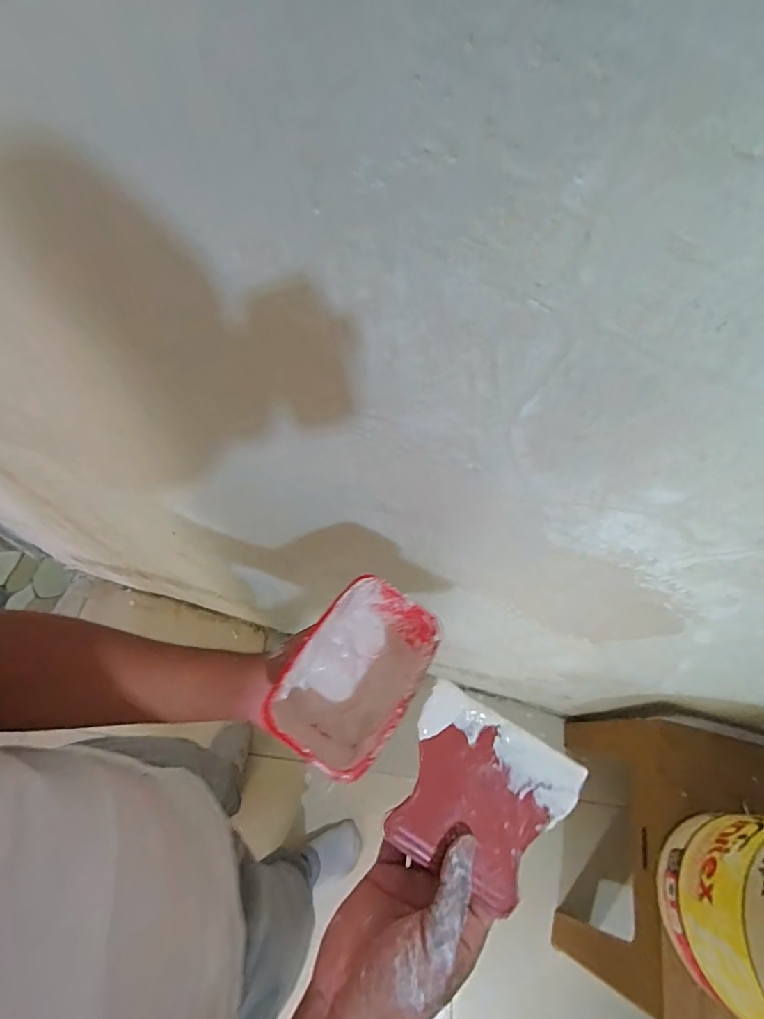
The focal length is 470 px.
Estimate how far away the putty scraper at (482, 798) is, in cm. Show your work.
Edge pixels: (421, 712), (575, 808)
True size: about 12.6 cm
Size in pixels = sqrt((575 - 421)^2 + (808 - 712)^2) = 181 px
Depth = focal length * true size / size in pixels = 470 * 12.6 / 181 = 32.7 cm
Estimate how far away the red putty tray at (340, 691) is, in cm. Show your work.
Edge pixels: (402, 594), (299, 757)
True size: about 17.9 cm
Size in pixels = sqrt((402 - 299)^2 + (757 - 594)^2) = 193 px
Depth = focal length * true size / size in pixels = 470 * 17.9 / 193 = 43.6 cm
